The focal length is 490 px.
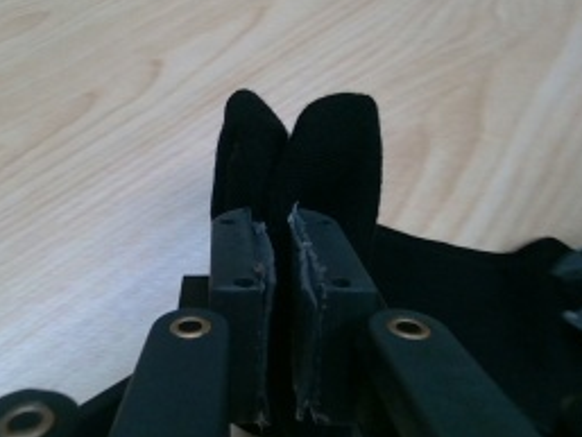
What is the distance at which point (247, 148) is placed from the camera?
0.11 meters

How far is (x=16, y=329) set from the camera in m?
0.14

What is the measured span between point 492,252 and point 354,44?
11.7 cm

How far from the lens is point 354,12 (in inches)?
10.05

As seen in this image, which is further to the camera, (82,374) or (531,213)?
(531,213)

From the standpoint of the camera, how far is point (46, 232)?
0.16m

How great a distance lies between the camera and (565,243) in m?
0.20

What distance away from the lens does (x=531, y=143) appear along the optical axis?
226mm

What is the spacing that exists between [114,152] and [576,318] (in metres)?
0.16

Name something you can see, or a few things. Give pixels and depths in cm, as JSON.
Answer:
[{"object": "black sock", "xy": [297, 166], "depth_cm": 11.4}]

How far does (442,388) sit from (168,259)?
119mm

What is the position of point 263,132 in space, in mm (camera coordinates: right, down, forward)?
(-7, -20, 115)

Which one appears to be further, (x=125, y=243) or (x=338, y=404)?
(x=125, y=243)

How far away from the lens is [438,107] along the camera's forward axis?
0.750 ft

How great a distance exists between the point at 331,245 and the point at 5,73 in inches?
6.92

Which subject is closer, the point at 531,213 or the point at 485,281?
the point at 485,281

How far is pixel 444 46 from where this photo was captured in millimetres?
252

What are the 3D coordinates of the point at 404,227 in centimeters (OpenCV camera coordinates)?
(4.1, 0.3, 19.0)
